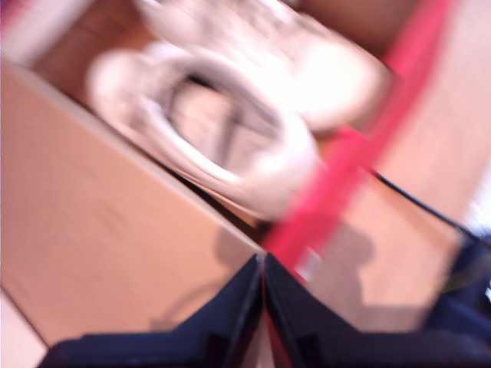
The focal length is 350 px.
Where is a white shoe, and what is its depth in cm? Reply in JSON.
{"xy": [186, 106], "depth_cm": 30.7}
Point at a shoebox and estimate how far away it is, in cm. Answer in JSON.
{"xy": [116, 245], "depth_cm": 23.4}
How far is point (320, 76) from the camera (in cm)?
30.6
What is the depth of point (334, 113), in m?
0.297
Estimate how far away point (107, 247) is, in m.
0.238
